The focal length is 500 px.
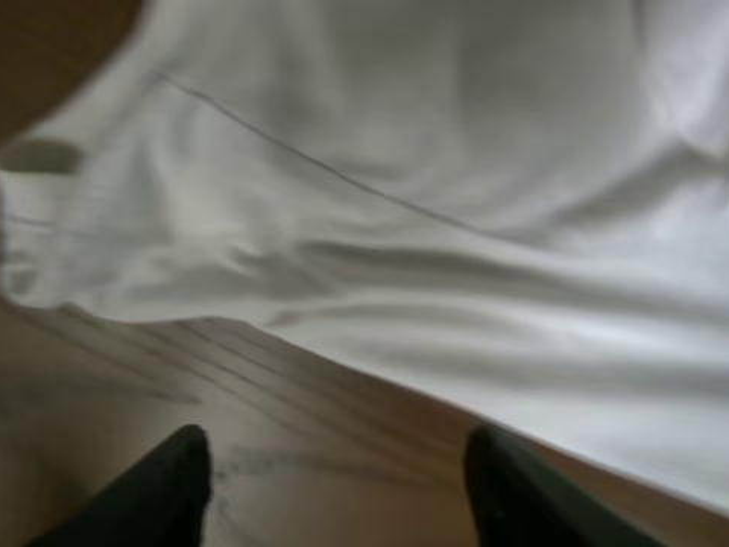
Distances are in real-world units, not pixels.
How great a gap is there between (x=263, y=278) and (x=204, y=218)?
27 mm

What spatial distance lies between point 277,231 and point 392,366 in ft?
0.210

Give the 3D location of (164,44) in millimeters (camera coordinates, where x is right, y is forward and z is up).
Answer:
(-58, 140, 66)

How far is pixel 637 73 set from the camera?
0.527 ft

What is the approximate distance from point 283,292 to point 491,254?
0.073 m

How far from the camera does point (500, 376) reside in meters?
0.190

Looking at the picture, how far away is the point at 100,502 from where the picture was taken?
6.1 cm

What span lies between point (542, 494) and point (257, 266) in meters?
0.116

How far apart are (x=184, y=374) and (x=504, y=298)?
4.73 inches

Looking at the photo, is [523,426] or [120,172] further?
[523,426]

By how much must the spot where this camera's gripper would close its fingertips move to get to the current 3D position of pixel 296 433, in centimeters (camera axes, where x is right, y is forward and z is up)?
(-2.1, 10.0, -3.0)

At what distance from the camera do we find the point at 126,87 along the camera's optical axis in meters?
0.144

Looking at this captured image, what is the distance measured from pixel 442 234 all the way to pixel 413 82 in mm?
50

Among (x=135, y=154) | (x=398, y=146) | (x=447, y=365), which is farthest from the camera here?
(x=447, y=365)

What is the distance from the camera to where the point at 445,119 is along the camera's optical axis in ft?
0.511

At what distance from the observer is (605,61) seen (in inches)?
6.21

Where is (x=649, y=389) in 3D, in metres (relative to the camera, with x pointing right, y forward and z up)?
(0.115, 0.205, -0.047)

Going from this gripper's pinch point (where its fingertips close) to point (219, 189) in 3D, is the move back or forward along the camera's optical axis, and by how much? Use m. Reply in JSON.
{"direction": "forward", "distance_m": 0.053}

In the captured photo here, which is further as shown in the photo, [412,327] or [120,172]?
[412,327]

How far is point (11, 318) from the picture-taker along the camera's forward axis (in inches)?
6.40

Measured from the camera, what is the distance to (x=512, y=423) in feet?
0.657

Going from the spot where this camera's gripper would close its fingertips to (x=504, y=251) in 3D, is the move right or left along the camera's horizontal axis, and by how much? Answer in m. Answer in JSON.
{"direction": "right", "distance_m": 0.054}

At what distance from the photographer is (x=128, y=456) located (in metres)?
0.187

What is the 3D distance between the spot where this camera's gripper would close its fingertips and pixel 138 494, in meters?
0.040

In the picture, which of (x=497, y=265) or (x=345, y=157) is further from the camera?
(x=497, y=265)

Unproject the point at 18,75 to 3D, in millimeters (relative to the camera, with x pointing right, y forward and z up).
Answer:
(-102, 139, 58)

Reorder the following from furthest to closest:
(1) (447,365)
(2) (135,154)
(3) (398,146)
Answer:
1. (1) (447,365)
2. (3) (398,146)
3. (2) (135,154)
